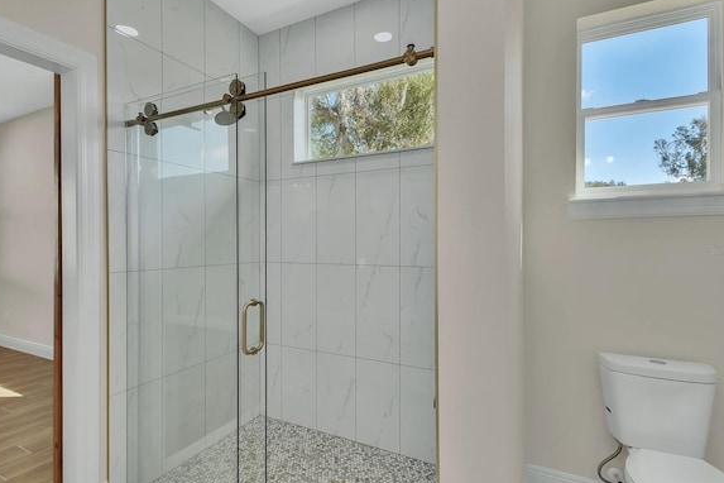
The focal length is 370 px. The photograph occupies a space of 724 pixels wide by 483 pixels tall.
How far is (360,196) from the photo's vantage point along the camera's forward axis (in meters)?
2.34

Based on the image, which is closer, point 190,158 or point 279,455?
point 190,158

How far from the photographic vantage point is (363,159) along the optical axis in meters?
2.33

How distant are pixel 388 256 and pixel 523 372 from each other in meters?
0.97

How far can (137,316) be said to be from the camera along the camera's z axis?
1.77m

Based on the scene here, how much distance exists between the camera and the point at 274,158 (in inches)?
102

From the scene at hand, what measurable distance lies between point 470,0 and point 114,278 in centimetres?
182

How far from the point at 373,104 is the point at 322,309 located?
141 cm

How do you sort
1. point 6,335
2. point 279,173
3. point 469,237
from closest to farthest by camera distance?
point 469,237
point 279,173
point 6,335

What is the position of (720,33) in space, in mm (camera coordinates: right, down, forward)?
(1599, -926, 1713)

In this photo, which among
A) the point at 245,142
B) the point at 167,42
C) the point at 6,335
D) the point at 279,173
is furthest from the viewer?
the point at 6,335

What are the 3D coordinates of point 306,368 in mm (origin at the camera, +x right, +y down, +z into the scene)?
(-387, 880, 2496)

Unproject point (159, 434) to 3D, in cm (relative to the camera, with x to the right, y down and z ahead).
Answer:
(-98, 93, 172)

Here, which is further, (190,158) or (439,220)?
(190,158)

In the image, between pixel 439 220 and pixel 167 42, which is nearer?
pixel 439 220

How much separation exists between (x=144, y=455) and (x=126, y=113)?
1691 mm

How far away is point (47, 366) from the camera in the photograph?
3660 mm

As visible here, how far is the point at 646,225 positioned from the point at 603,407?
905mm

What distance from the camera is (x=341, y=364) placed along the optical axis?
240 centimetres

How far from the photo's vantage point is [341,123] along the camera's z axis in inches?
98.9

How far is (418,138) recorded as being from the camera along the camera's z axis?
7.42 feet

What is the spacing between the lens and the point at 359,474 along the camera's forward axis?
2.01m

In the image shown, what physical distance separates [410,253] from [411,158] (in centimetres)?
56
